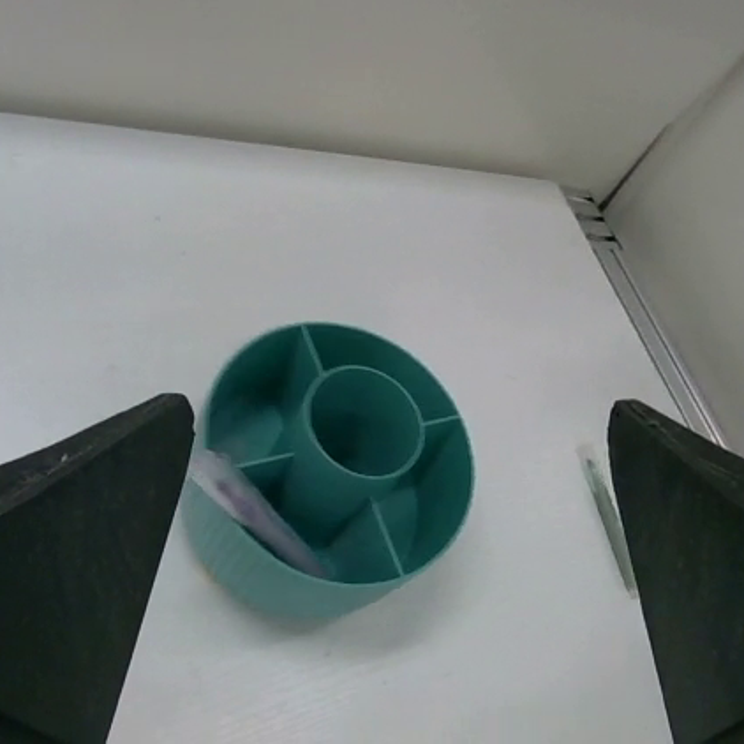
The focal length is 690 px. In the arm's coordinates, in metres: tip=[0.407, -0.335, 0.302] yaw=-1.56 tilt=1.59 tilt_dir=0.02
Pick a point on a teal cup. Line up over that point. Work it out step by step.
Teal cup: pixel (344, 431)
Spot straight below the gripper: (154, 688)
Gap right in the image ≈ 0.058 m
Gap up in the image ≈ 0.123 m
Image right, in the arm's axes = (cos(yaw), sin(yaw)) = (cos(-1.56), sin(-1.56)) = (0.011, -1.000)
Image up, in the arm's axes = (-sin(yaw), cos(yaw)) = (1.000, 0.011)
Move = gap right · image right + gap up · image up = 0.058 · (0.011, -1.000) + 0.123 · (1.000, 0.011) = (0.124, -0.057) m
New position = tip + move = (0.407, -0.335) + (0.124, -0.057) = (0.531, -0.392) m
Distance to move = √(0.124² + (-0.057)²) = 0.136 m
Already lined up (within 0.02 m)? 0.136 ≥ 0.02, so no
